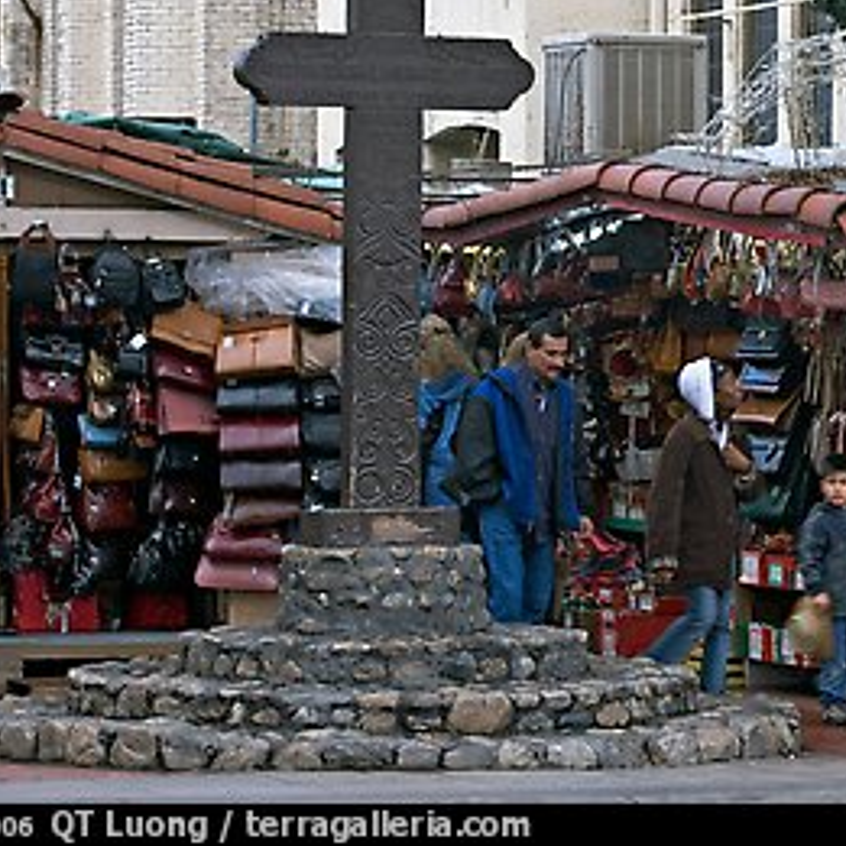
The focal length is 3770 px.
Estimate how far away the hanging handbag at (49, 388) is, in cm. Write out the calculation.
Endpoints: (18, 383), (82, 388)
Actual span ≈ 32.7 cm
Span in the image = √((82 - 18)² + (388 - 383)²) = 64 px
Distance = focal length × actual span / span in the image = 3770 × 32.7 / 64 = 1926.2 cm
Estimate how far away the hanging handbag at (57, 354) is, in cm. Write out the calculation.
Endpoints: (22, 345), (85, 357)
Actual span ≈ 33.1 cm
Span in the image = √((85 - 22)² + (357 - 345)²) = 64 px
Distance = focal length × actual span / span in the image = 3770 × 33.1 / 64 = 1949.8 cm
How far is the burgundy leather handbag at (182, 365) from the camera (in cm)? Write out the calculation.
Endpoints: (150, 360), (214, 376)
Actual span ≈ 33.5 cm
Span in the image = √((214 - 150)² + (376 - 360)²) = 66 px
Distance = focal length × actual span / span in the image = 3770 × 33.5 / 66 = 1913.6 cm
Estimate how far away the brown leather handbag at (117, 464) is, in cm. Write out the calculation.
Endpoints: (78, 466), (147, 467)
Actual span ≈ 35.2 cm
Span in the image = √((147 - 78)² + (467 - 466)²) = 69 px
Distance = focal length × actual span / span in the image = 3770 × 35.2 / 69 = 1923.2 cm
